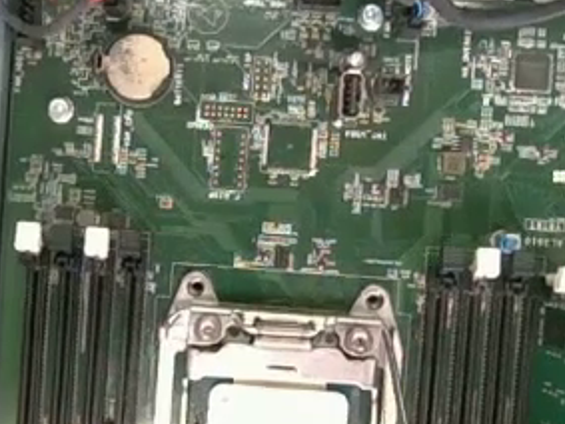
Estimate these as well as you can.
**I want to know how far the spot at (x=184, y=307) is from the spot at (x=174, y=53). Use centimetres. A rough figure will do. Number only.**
8

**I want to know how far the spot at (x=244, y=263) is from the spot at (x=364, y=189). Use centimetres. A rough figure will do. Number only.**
4

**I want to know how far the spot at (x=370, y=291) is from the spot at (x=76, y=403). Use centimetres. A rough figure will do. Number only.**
10

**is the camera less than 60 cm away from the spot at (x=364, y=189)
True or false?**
true

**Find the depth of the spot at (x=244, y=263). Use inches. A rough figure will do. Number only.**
10

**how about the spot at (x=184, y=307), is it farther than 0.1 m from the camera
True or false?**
true

